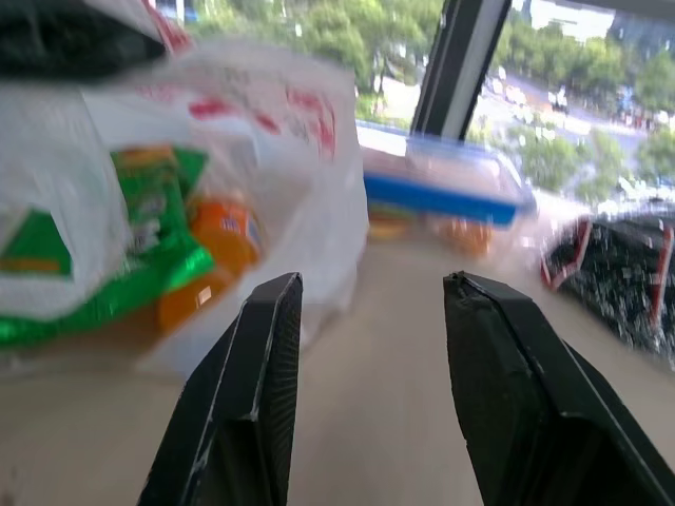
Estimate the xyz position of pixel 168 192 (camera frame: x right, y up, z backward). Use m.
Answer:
(-0.076, 0.028, -0.193)

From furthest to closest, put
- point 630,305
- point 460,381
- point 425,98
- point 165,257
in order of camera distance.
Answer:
point 425,98
point 630,305
point 165,257
point 460,381

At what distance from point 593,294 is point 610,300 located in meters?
0.01

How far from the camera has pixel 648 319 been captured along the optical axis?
267 millimetres

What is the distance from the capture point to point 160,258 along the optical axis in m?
0.19

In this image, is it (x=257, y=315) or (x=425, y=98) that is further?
(x=425, y=98)

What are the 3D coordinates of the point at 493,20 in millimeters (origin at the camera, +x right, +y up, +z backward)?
(259, 374, -664)

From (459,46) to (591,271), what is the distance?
1.537ft

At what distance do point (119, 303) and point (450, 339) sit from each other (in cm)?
14.2

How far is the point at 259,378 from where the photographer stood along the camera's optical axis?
2.43 inches

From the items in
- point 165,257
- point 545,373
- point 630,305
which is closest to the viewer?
point 545,373

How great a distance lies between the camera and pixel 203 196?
213 mm

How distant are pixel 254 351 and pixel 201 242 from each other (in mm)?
144

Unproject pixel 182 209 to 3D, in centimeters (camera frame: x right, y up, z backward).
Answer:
(-7.1, 2.1, -19.9)

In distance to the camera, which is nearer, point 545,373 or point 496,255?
point 545,373

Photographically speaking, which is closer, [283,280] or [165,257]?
[283,280]

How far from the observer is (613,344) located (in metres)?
0.28

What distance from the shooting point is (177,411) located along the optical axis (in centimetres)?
6.2

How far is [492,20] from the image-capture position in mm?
662

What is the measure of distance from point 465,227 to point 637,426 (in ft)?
0.97

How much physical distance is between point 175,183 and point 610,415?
18.7cm

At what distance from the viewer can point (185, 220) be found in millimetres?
199

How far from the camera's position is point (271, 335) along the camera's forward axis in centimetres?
7.0
